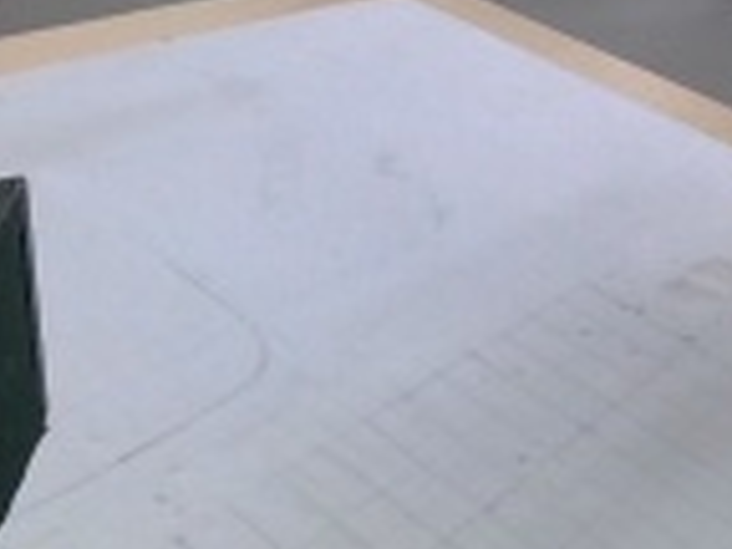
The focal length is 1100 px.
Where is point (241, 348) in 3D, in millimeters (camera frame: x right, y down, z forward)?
(-42, 24, 373)

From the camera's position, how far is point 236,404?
0.349m

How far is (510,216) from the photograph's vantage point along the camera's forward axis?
48.4 cm

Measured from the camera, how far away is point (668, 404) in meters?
0.393

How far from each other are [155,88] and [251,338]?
190 mm

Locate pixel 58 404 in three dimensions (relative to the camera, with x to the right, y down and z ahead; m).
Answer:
(-0.093, 0.039, 0.334)

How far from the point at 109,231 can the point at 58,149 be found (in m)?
0.064

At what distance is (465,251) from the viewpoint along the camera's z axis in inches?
17.71

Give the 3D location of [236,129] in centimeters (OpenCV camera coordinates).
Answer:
(-6.0, -6.7, 50.2)

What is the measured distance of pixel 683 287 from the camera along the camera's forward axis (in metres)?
0.460

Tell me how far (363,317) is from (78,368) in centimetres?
10.4

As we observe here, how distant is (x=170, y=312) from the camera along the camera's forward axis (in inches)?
15.01

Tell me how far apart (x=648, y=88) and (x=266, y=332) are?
37.5cm

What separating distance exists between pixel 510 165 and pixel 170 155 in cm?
16.3

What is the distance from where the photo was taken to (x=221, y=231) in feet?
1.410

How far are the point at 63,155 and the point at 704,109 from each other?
0.390 m

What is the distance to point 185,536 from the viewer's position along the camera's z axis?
30.2 centimetres

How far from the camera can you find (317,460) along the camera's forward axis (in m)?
0.336

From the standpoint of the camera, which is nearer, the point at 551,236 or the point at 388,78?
the point at 551,236
